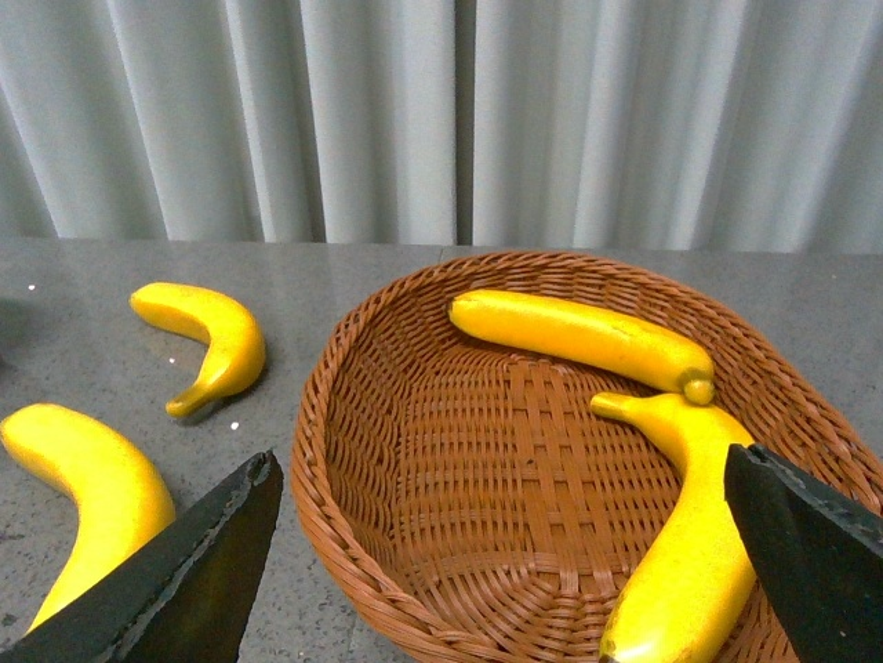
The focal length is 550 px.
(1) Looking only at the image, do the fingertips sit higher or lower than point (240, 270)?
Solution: Lower.
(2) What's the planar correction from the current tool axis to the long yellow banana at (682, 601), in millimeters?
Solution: Right 76 mm; down 105 mm.
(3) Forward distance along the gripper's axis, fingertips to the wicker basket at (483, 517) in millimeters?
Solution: 117 mm.
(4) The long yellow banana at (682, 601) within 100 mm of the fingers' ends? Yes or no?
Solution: No.
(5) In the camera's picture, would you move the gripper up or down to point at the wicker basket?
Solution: Down.
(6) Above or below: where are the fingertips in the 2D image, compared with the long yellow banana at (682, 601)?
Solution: Above.
